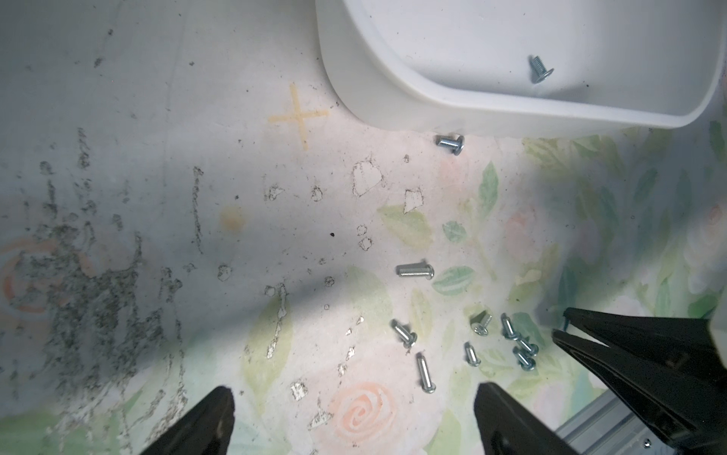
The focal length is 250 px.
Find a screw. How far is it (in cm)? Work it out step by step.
Location: (428, 386)
Endpoints: (416, 354), (431, 393)
Apparent size = √((431 − 416)² + (393 − 354)²) = 42 px
Real size ≈ 3.0 cm
Depth = focal length × real size / apparent size = 250 × 3.0 / 42 = 17.9 cm
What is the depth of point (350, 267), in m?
0.16
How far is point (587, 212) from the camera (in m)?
0.23
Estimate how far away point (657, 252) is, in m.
0.27
